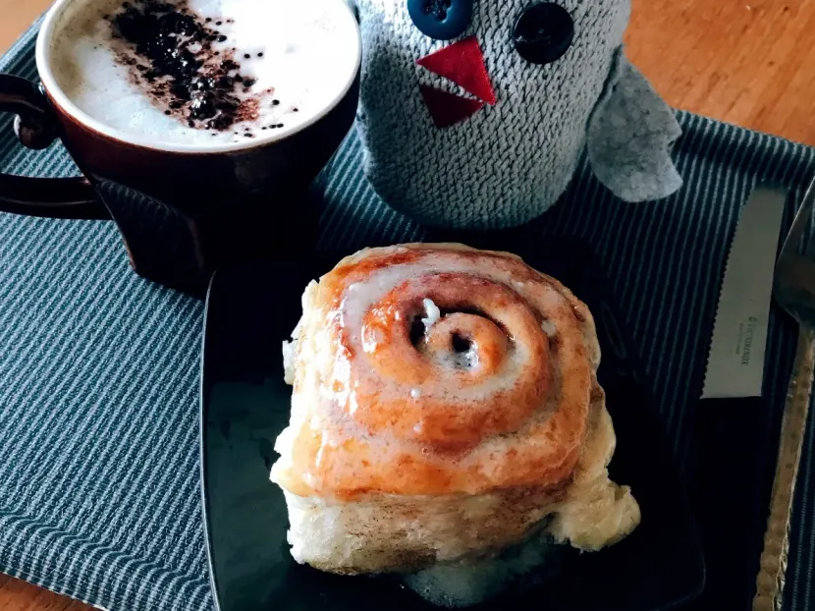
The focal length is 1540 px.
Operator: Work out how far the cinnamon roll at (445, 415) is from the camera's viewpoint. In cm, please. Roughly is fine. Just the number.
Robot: 41
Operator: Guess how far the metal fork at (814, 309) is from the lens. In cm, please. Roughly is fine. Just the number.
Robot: 50
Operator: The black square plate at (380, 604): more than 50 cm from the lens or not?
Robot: No
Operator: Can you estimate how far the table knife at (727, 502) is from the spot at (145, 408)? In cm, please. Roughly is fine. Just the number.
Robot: 18
